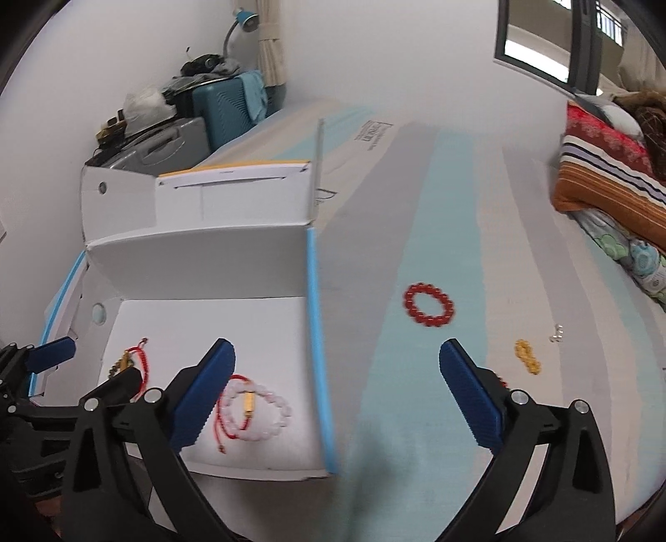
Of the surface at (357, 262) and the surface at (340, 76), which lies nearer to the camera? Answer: Measured from the camera, the closer of the surface at (357, 262) and the surface at (340, 76) is the surface at (357, 262).
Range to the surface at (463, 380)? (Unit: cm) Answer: By my estimate, the surface at (463, 380) is 8.6 cm from the camera.
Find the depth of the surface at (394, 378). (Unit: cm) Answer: The surface at (394, 378) has a depth from the camera of 27.6 cm.
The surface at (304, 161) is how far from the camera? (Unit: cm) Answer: The range from the camera to the surface at (304, 161) is 47.1 cm.
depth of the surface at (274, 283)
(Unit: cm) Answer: The surface at (274, 283) appears at a camera distance of 32.5 cm.
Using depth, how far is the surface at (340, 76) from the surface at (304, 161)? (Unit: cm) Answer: Going straight from the surface at (340, 76) to the surface at (304, 161) covers 84.6 cm.
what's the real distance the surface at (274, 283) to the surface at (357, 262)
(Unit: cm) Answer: distance from the surface at (274, 283) to the surface at (357, 262) is roughly 14.5 cm
